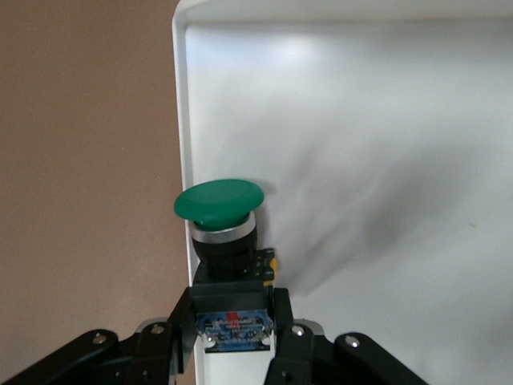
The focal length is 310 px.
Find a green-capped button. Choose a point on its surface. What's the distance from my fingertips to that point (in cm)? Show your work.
Where the fingertips would meet: at (238, 306), depth ~ 16.4 cm
Green-capped button: at (218, 204), depth ~ 12.4 cm
Ahead = object depth - fingertip depth = 12.4 - 16.4 = -4.0 cm
Right of the fingertips ~ -0.5 cm
Down from the fingertips ~ -5.5 cm
Straight-line distance = sqrt(ahead**2 + right**2 + down**2) = sqrt((-4.0)**2 + (-0.5)**2 + (-5.5)**2) = 6.8 cm
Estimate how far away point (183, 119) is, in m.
0.159
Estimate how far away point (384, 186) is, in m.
0.159
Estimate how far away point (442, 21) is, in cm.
13.4
